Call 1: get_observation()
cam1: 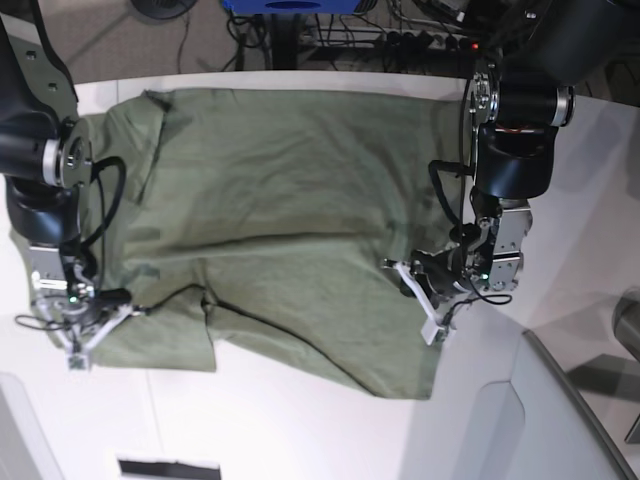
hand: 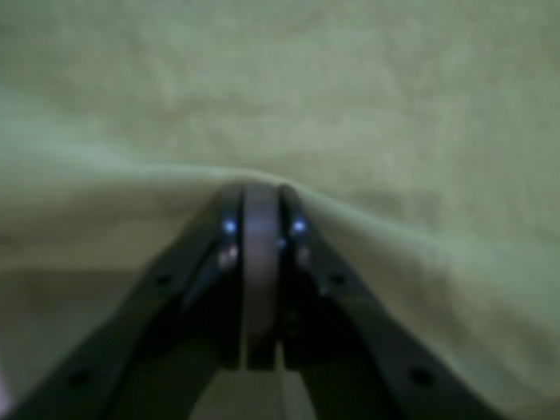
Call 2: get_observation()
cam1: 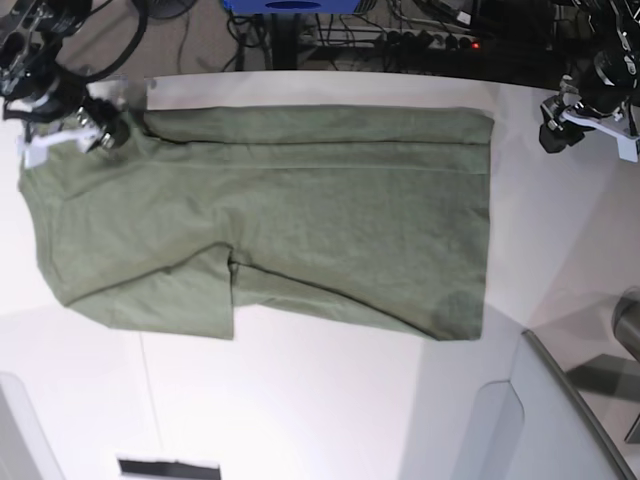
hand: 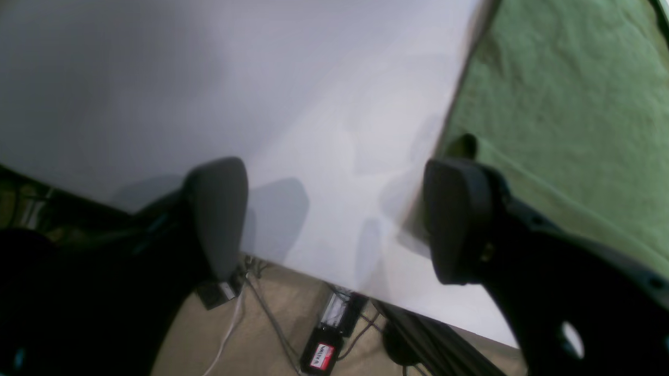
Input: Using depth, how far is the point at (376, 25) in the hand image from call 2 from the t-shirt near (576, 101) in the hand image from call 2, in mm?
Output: 182
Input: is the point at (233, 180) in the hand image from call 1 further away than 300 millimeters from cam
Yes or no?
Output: No
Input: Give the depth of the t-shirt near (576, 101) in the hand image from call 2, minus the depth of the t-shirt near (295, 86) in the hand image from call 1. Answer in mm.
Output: 103
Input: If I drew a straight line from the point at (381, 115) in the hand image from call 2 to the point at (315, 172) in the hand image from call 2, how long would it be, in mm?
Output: 58
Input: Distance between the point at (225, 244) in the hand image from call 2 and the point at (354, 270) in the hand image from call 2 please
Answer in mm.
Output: 122
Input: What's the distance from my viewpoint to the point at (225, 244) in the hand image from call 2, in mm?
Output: 91
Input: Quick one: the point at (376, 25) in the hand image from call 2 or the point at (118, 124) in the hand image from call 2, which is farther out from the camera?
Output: point at (376, 25) in the hand image from call 2
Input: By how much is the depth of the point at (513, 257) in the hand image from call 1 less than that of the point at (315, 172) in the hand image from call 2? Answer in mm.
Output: 45
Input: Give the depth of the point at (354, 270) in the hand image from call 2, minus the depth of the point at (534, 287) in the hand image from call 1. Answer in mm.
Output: 57
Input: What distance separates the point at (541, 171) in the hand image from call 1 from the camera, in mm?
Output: 146
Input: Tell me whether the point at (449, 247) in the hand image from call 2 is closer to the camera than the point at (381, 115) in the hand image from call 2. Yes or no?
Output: Yes
